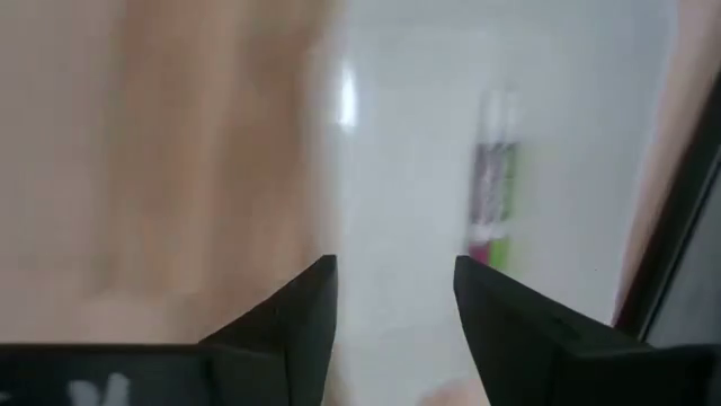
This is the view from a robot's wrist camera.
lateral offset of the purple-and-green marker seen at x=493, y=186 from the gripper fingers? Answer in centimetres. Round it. right: 7 centimetres
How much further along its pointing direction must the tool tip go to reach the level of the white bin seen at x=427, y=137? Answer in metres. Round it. around 0.11 metres
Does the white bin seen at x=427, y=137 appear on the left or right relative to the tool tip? right
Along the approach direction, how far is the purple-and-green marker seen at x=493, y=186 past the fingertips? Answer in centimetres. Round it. around 12 centimetres
